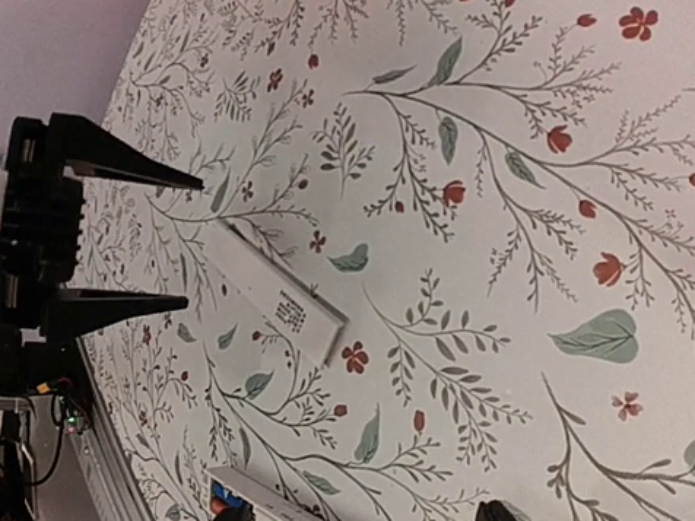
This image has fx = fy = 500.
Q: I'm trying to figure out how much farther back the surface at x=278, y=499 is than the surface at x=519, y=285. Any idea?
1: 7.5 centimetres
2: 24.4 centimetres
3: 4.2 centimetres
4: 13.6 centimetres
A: 1
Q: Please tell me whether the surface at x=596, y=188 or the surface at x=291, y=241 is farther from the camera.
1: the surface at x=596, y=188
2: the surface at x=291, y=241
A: 2
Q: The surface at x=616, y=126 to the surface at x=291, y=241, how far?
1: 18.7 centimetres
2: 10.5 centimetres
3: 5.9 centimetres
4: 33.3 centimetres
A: 1
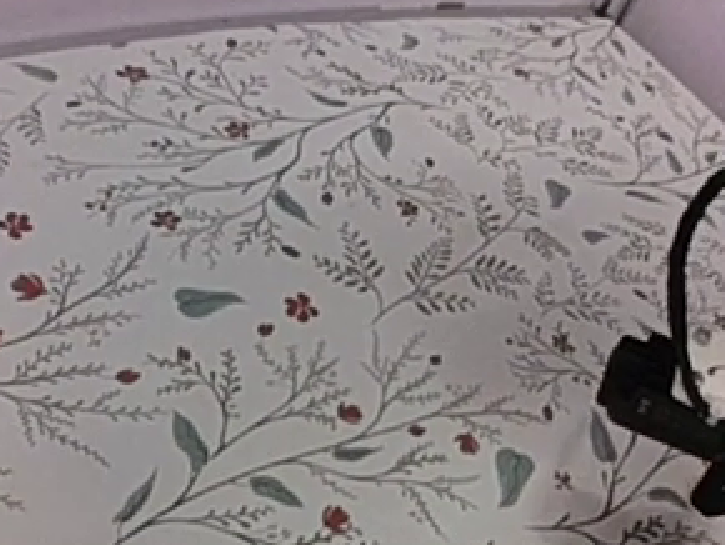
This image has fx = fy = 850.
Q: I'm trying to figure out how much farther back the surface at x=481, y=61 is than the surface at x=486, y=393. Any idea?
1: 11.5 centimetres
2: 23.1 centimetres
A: 2
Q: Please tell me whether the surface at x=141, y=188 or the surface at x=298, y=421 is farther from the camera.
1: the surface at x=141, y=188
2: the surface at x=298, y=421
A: 1
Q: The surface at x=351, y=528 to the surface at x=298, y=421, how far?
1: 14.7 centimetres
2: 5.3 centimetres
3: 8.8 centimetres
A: 2
